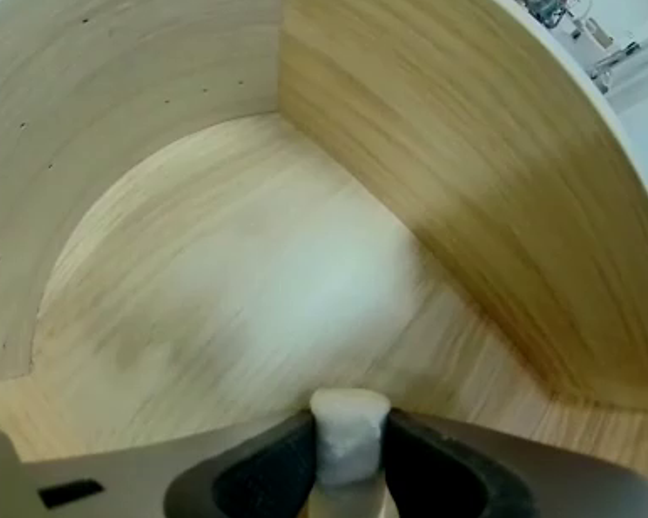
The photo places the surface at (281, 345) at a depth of 11 centimetres.
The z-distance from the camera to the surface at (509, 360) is 12 centimetres.
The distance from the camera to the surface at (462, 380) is 12 centimetres.
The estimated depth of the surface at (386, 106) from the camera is 9 centimetres.
